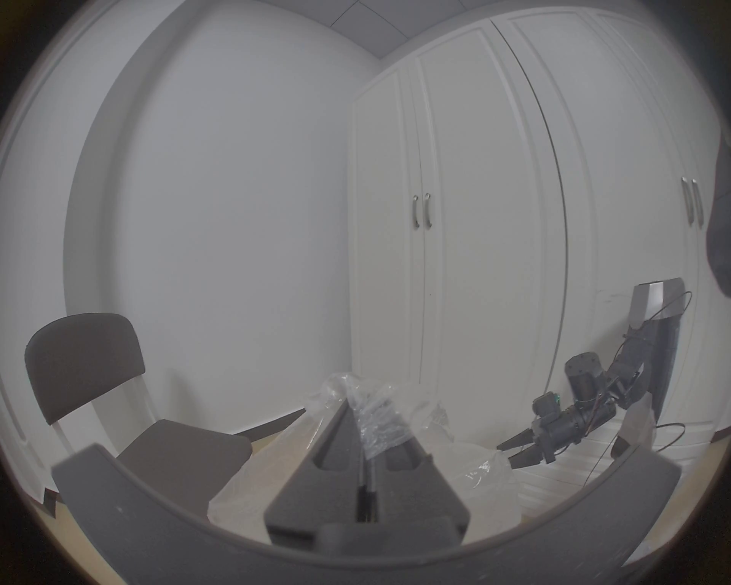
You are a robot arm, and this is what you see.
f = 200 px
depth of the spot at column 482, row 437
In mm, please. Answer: 484 millimeters.
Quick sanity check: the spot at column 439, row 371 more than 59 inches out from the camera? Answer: No.
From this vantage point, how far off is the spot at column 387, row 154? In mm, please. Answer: 665 millimeters.
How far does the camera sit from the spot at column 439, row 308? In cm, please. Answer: 59.2 centimeters.
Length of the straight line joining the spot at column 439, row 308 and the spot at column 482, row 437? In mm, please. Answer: 457 millimeters.
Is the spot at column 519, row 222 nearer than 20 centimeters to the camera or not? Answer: No.
